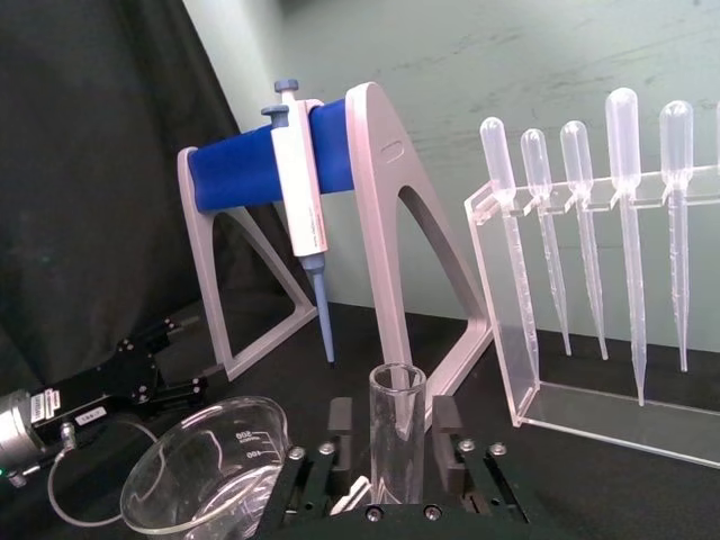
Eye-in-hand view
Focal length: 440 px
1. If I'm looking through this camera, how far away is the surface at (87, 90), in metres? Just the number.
0.726
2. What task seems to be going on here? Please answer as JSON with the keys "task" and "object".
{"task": "gripping or positioning around labware", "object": "clear glass tube"}
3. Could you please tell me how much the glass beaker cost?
The photo can't show its price.
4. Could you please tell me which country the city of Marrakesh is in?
Morocco
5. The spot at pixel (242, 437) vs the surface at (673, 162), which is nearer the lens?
surface at (673, 162)
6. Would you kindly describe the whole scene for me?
A laboratory-style setup sits on a black surface, with a white and blue pipette hanging on a stand and several clear plastic droppers in a transparent rack on the right. A glass beaker and a clear glass tube are near the front, with gripper jaws on either side of the tube. Part of another robotic device is visible on the left, in front of a dark curtain.
